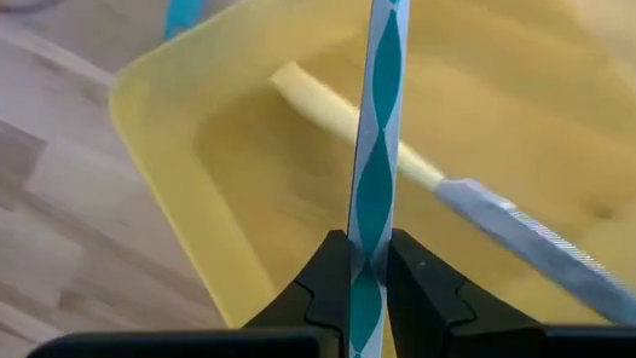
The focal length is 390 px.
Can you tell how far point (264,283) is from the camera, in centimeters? approximately 21.9 cm
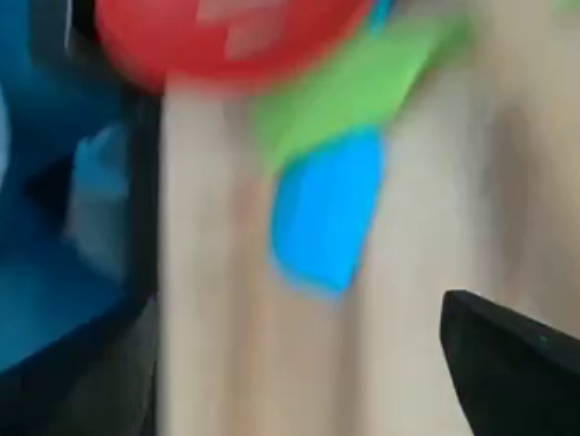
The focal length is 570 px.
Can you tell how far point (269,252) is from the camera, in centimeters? approximately 23.2 cm
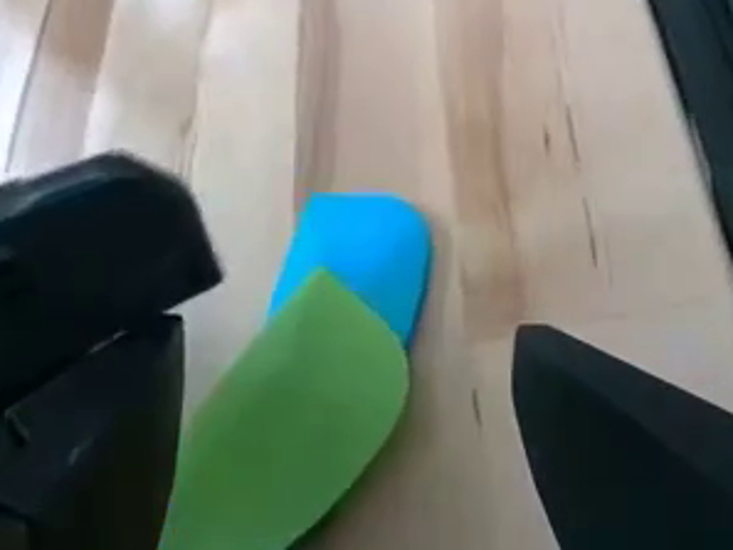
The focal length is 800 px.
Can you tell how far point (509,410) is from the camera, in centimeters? approximately 17.4 cm
